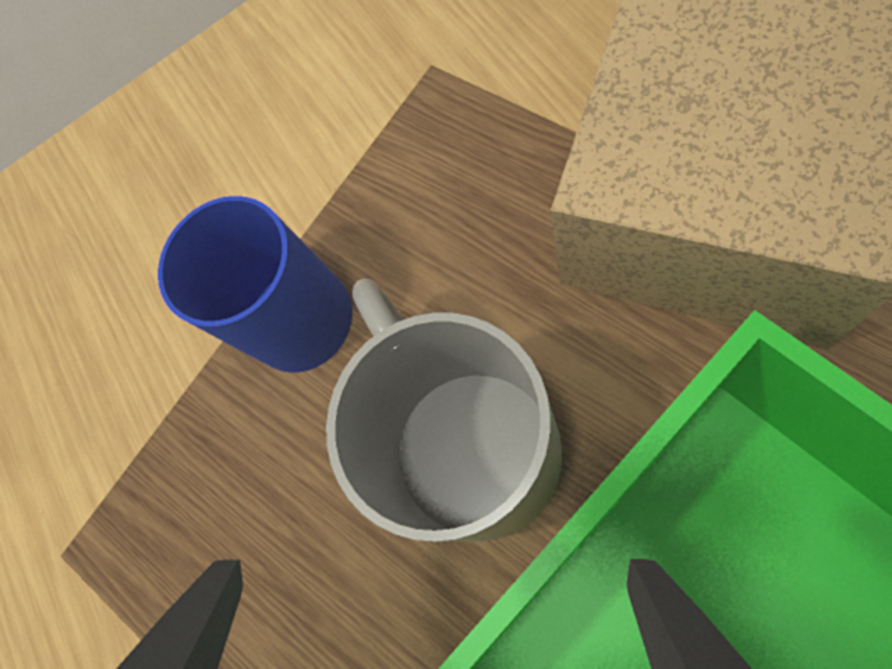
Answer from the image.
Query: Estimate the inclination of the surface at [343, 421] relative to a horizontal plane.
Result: 90°.
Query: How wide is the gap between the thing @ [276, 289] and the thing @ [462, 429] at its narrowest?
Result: 2.0 cm.
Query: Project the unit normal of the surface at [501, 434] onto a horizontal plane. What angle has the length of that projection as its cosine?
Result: 90°.
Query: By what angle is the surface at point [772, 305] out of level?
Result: 90°.
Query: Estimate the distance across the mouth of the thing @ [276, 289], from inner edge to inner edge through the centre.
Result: 5.1 cm.
